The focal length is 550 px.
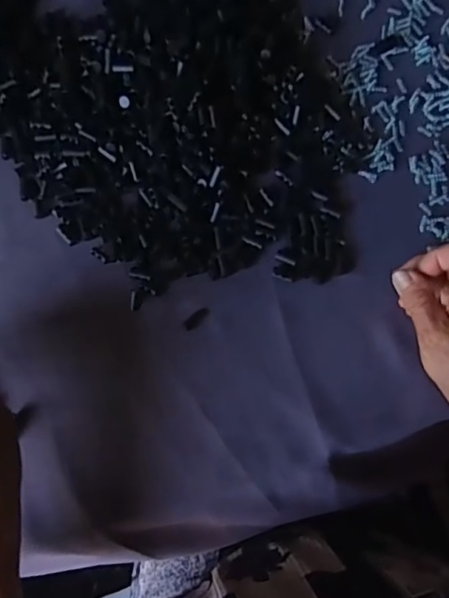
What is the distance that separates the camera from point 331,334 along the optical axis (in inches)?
17.65

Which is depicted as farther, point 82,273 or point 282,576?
point 82,273

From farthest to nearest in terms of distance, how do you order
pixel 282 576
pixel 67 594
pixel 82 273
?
pixel 67 594 > pixel 82 273 > pixel 282 576

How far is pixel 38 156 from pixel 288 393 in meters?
0.281

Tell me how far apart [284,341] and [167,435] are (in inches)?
4.68

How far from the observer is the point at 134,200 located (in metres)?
0.460

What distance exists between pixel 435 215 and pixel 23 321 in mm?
348

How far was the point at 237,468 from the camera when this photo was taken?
411 mm

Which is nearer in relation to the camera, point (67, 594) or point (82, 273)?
point (82, 273)

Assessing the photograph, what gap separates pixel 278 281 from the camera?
0.450 meters

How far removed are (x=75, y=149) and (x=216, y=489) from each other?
0.295 metres

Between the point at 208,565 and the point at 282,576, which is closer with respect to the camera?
the point at 282,576

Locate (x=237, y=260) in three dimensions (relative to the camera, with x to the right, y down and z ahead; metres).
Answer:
(0.011, -0.029, 0.451)

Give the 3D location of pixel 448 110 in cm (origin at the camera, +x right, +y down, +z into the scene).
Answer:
(19.2, -15.9, 49.3)

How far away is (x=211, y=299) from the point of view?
0.445 m

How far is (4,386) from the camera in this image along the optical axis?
426 mm

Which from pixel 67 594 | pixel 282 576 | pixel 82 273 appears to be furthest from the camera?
pixel 67 594

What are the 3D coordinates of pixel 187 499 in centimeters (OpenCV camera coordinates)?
(-2.8, 15.5, 40.9)

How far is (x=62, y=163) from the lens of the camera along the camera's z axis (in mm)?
462

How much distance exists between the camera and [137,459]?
0.410 meters

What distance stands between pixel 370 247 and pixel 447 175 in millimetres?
94

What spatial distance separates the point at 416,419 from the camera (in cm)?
42.2

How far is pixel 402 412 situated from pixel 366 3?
36.4 centimetres
